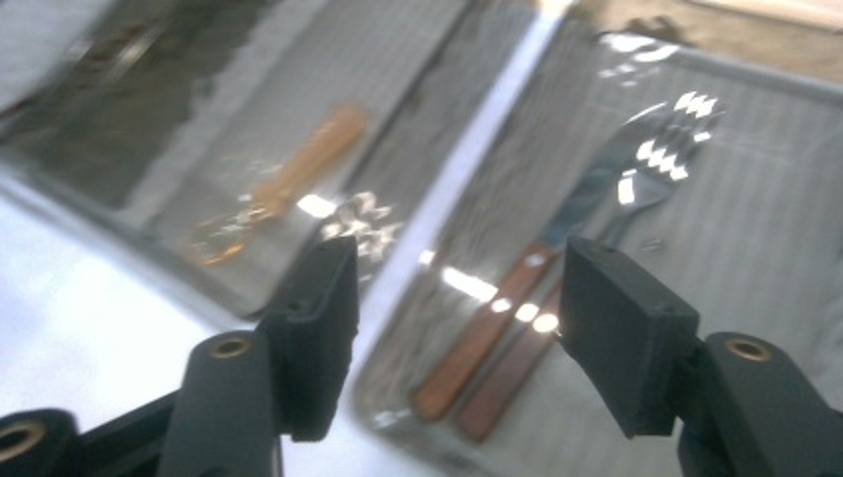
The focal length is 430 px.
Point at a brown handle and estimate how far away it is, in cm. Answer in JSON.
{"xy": [434, 396], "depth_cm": 19.9}
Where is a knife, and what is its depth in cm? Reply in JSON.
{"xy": [531, 281], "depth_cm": 21.7}
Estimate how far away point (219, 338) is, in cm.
7.0
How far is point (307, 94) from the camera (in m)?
0.288
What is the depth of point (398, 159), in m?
0.196
